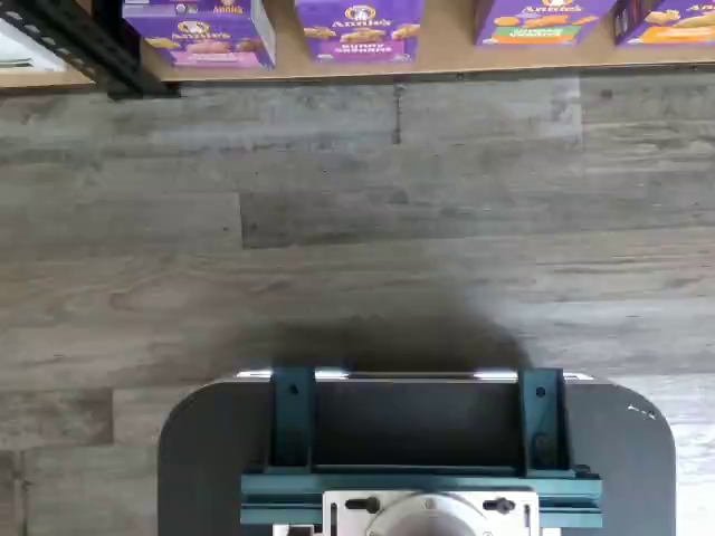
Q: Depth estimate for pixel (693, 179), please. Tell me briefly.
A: 97.9 centimeters from the camera.
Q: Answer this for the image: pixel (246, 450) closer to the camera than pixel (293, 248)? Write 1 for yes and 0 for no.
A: 1
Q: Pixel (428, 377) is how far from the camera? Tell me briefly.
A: Roughly 68.1 centimeters.
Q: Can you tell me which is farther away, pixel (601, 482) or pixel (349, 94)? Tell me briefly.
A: Pixel (349, 94) lies farther out.
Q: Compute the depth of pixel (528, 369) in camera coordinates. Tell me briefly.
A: Roughly 63.8 centimeters.
